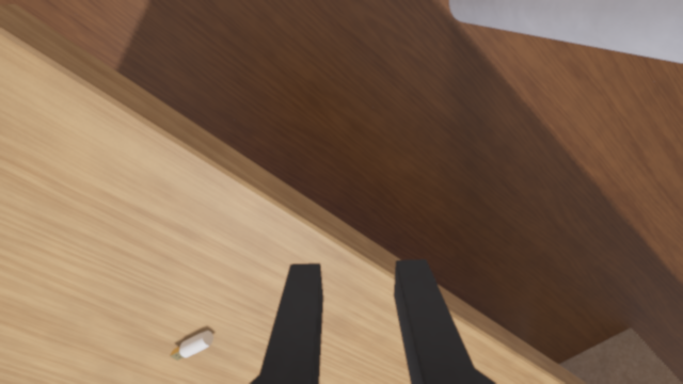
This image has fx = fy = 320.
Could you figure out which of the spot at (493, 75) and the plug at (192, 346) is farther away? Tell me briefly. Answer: Looks like the spot at (493, 75).
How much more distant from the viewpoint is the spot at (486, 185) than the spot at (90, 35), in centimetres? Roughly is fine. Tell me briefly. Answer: 23 centimetres more distance.
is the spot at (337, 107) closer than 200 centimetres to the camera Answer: Yes.
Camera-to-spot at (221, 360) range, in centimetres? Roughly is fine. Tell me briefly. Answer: Somewhere near 28 centimetres.
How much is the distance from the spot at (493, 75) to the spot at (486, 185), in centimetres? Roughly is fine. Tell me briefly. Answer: Around 31 centimetres, point to point.
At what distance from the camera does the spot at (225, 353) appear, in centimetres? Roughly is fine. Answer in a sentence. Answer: That's 28 centimetres.
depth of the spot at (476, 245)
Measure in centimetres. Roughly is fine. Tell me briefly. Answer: About 104 centimetres.
